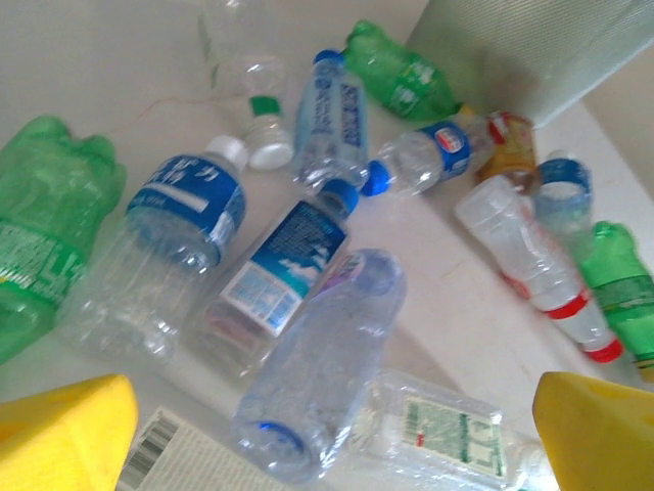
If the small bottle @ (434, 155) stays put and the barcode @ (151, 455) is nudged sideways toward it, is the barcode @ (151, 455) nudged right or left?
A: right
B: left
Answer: A
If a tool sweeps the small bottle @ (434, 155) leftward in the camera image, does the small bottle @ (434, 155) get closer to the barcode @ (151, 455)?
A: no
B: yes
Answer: B
